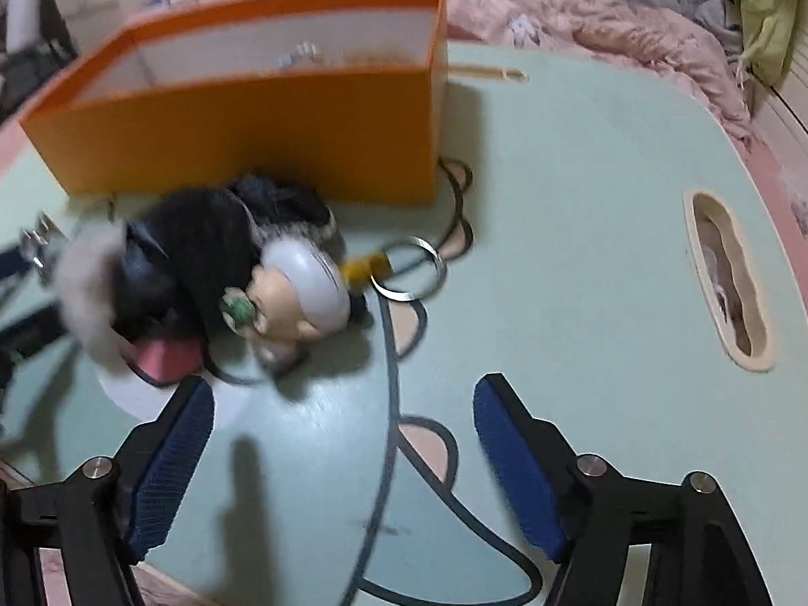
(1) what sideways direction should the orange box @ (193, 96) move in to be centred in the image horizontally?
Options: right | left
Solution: right
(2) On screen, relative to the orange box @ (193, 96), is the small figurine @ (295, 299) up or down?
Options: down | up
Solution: down
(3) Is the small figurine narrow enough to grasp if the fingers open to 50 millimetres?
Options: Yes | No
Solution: Yes
